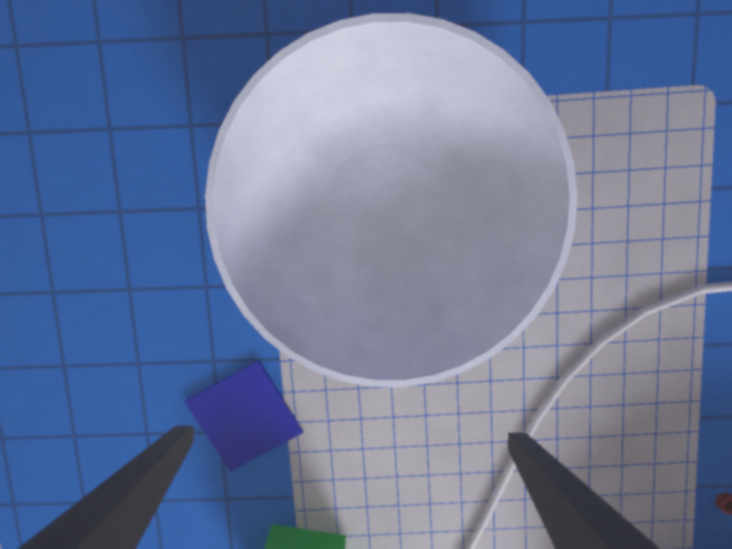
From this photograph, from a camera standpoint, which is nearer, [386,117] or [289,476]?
[386,117]

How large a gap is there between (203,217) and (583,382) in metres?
0.214

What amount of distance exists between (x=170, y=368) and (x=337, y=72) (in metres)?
0.172

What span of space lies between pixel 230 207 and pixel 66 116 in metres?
0.105

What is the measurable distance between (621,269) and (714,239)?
0.047 m

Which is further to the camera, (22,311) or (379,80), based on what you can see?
(22,311)

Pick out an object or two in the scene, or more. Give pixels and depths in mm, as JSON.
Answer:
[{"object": "nut", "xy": [722, 502], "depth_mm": 274}, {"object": "bowl", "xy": [391, 200], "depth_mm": 249}, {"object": "tile", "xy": [244, 415], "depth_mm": 271}]

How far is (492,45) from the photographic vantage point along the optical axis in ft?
0.635

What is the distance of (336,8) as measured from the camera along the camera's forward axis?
23.8 cm

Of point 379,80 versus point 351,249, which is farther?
point 351,249

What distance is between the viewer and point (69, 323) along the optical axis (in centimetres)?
26.7

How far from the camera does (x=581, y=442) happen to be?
27.4cm

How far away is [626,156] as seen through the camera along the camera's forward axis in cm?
24.8

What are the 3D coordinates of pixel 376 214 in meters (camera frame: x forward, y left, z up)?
(0.250, -0.005, 0.029)

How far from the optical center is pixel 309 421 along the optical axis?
0.274 metres

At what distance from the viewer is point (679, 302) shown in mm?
260

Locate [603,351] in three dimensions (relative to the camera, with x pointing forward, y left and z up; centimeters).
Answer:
(26.5, -12.3, -4.0)

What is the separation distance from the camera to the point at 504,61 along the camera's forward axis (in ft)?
0.638
